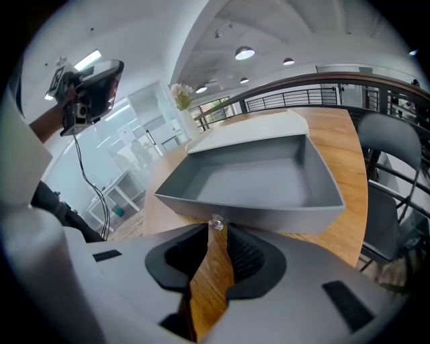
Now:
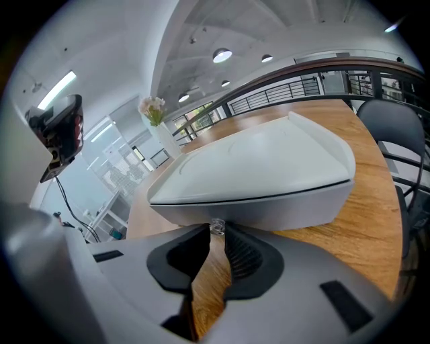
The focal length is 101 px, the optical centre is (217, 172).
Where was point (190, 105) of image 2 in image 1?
[206, 98]
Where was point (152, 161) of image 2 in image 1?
[162, 147]
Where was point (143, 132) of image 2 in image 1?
[157, 117]
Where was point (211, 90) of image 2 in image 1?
[229, 85]
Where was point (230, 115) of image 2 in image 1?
[245, 111]
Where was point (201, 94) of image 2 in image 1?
[219, 88]
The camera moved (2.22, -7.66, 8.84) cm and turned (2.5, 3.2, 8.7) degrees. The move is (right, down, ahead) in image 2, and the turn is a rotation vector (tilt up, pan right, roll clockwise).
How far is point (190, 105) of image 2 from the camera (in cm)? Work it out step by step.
Match in image 1: (206, 98)
Lens distortion: too large to triangulate
Depth by eye ≈ 602.3 cm
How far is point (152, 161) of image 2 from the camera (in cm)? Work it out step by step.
Match in image 1: (162, 147)
Lens distortion: too large to triangulate
Depth by eye ≈ 446.8 cm
